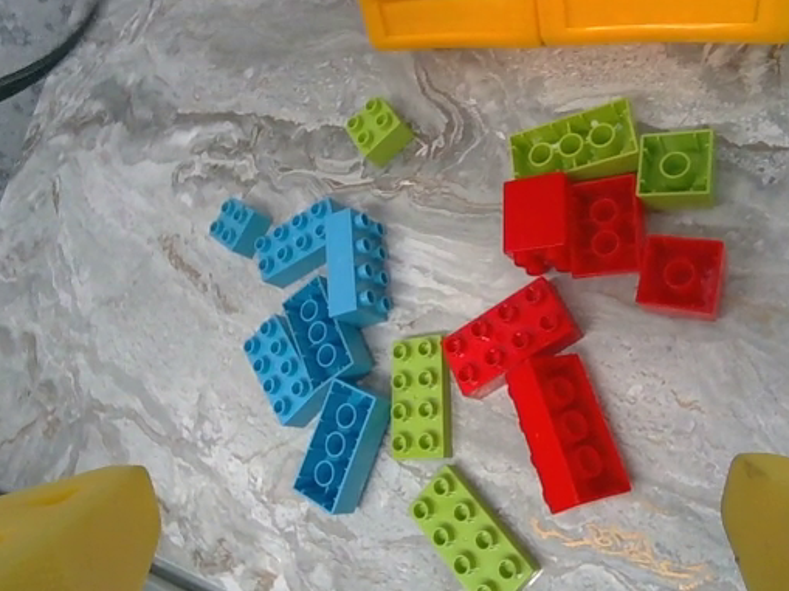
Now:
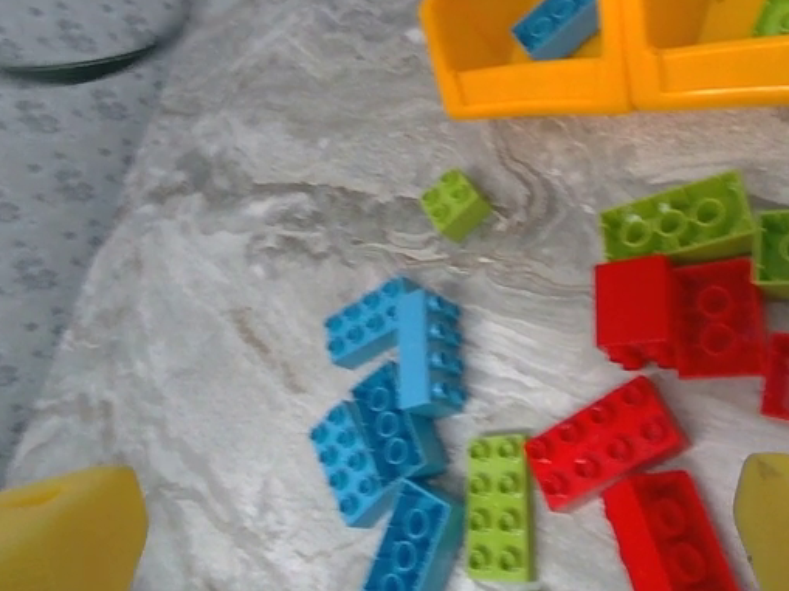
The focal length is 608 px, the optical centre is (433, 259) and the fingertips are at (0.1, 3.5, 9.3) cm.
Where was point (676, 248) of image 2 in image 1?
[574, 167]
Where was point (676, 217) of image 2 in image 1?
[575, 140]
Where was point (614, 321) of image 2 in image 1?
[520, 230]
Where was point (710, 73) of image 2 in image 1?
[608, 11]
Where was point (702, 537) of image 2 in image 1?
[588, 406]
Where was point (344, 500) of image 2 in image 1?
[278, 402]
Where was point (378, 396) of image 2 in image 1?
[309, 308]
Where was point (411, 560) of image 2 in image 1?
[341, 448]
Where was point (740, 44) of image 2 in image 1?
out of view
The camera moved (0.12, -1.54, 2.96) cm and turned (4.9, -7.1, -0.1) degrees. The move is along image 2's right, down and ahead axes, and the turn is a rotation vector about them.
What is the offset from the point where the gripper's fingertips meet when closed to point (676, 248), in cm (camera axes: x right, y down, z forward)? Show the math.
Same point in image 1: (574, 167)
Lens distortion: small
Without the rotation = (574, 167) rotated by (-4.9, 7.1, 0.1) degrees = (655, 218)
Disparity in y = 218 - 248 = -30 px
Pixels from centre = 218 - 259 = -41 px
Depth = (focal length * move down - pixels from centre * move ahead) / disparity = (608 * (-1.54) - (-41) * 2.96) / (-30) = (-936.32 - (-121.36)) / (-30) = -814.96 / (-30) = 27.2 cm
Right of the camera = (x - centre x) * depth / focal length = (676 - 433) * 27.2 / 608 = 10.9 cm
Down from the camera = (y - centre y) * depth / focal length = (248 - 259) * 27.2 / 608 = -0.5 cm
Offset = (right, down, depth) - fingertips = (10.9, -0.5, 27.2) - (0.1, 3.5, 9.3) = (10.8, -4.0, 17.9) cm
Would closing now pinch that exact spot? no
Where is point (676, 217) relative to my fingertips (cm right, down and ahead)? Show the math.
Same point in image 1: (575, 140)
Lens distortion: small
Without the rotation = (575, 140) rotated by (-4.9, 7.1, 0.1) degrees = (655, 190)
Disparity in y = 190 - 217 = -27 px
Pixels from centre = 190 - 259 = -69 px
Depth = (focal length * move down - pixels from centre * move ahead) / disparity = (608 * (-1.54) - (-69) * 2.96) / (-27) = (-936.32 - (-204.24)) / (-27) = -732.08 / (-27) = 27.1 cm
Right of the camera = (x - centre x) * depth / focal length = (676 - 433) * 27.1 / 608 = 10.8 cm
Down from the camera = (y - centre y) * depth / focal length = (217 - 259) * 27.1 / 608 = -1.9 cm
Offset = (right, down, depth) - fingertips = (10.8, -1.9, 27.1) - (0.1, 3.5, 9.3) = (10.7, -5.4, 17.8) cm
Would closing now pinch that exact spot? no
